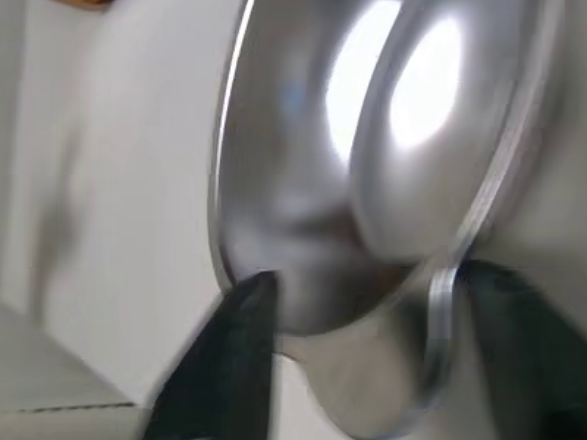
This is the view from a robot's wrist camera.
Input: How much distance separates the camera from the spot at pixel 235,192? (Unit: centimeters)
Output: 19.0
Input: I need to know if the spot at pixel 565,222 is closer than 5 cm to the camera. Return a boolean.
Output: False
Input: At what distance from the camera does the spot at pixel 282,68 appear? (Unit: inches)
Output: 7.5
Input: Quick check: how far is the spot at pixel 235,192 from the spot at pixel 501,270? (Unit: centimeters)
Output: 10.7
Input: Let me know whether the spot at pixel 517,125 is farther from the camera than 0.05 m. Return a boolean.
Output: True
